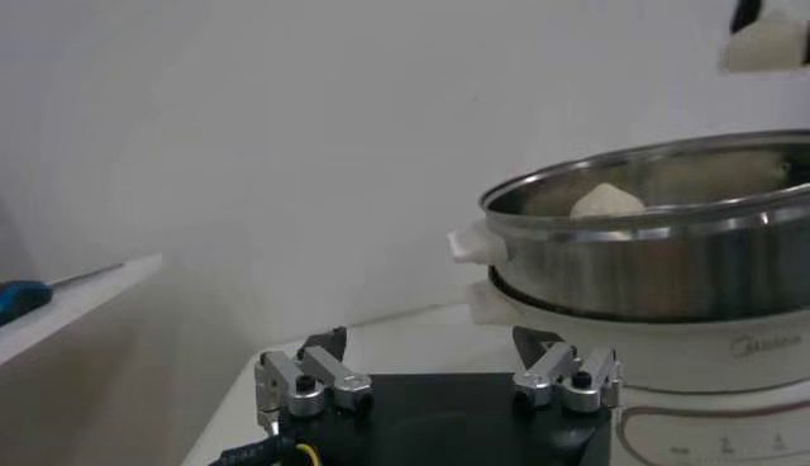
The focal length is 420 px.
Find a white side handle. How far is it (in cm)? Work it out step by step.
Location: (476, 245)
Edge pixels: (452, 250), (501, 238)
Size in the image = sqrt((501 - 452)**2 + (250 - 238)**2) = 50 px
Physical size ~ 4.6 cm
Depth = focal length * physical size / size in the image = 420 * 4.6 / 50 = 38.6 cm
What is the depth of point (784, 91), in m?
0.66
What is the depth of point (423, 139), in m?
0.67
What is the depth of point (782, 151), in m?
0.39
